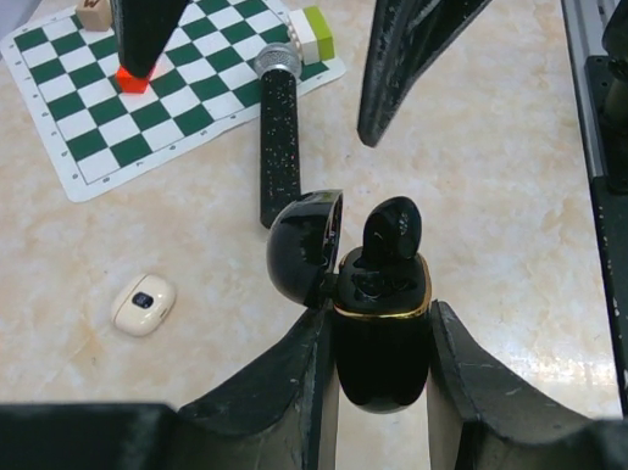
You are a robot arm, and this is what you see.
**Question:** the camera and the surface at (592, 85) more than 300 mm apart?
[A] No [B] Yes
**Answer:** B

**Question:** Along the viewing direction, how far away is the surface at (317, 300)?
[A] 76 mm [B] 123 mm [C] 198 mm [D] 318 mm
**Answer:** B

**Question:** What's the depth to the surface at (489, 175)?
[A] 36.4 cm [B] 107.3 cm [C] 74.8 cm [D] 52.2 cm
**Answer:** D

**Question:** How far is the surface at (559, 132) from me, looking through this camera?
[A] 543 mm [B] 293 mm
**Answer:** A

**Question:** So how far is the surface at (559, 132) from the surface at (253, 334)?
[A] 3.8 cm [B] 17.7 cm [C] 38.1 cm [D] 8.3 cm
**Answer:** C

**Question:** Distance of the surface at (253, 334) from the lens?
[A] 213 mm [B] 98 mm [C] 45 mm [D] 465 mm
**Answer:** D

